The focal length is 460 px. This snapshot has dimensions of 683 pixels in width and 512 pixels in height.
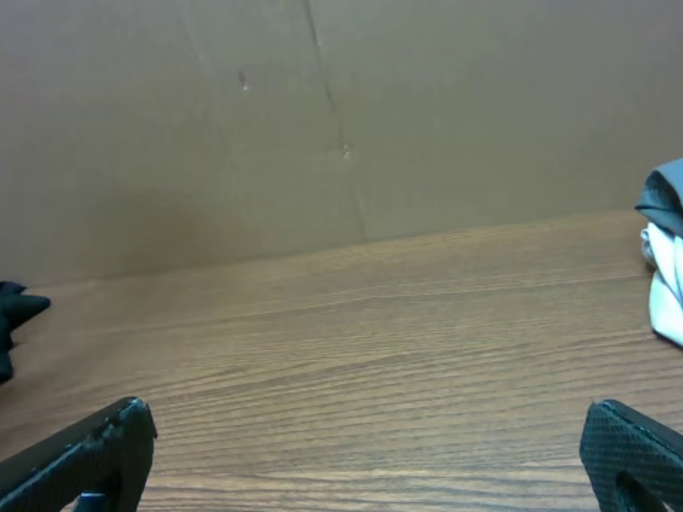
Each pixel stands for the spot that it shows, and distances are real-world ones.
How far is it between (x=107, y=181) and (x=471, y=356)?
1.802 ft

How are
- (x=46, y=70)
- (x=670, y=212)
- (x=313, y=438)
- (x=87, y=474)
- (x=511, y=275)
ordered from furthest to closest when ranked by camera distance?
(x=46, y=70)
(x=511, y=275)
(x=670, y=212)
(x=313, y=438)
(x=87, y=474)

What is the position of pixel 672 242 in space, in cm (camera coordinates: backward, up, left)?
(-37.3, 1.1, -28.1)

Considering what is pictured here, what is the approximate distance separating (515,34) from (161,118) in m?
0.440

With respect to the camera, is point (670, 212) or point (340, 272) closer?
point (670, 212)

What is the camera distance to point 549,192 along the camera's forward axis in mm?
572

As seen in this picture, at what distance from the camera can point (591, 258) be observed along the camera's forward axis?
1.561 ft

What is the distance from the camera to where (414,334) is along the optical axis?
431 mm

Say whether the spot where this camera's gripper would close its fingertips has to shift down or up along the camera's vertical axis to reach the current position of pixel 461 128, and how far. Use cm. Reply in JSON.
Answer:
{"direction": "up", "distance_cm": 18.9}

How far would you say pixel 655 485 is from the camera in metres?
0.070

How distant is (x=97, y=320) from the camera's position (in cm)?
62.0

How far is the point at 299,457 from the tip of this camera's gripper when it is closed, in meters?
0.264

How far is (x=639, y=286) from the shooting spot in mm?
414

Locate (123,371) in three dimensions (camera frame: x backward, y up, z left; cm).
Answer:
(-49.2, -12.1, 22.7)

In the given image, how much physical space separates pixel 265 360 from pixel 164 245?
336 mm

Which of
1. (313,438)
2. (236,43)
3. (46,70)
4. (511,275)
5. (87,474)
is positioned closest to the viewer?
(87,474)

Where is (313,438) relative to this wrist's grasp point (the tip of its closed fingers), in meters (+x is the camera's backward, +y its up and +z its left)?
(-0.250, -0.101, 0.025)

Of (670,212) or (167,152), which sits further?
(167,152)

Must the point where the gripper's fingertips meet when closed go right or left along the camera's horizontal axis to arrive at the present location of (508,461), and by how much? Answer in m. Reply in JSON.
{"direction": "right", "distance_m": 0.101}

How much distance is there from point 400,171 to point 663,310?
0.335m

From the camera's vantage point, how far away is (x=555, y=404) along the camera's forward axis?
31.8 centimetres

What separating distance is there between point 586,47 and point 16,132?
0.726 m

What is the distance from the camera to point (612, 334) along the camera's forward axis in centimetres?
36.5

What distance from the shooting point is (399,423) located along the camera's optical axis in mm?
338

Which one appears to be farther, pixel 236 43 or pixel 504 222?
pixel 504 222

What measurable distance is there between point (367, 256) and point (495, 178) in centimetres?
19.2

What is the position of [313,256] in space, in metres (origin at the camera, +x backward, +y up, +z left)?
(-0.646, -0.001, 0.038)
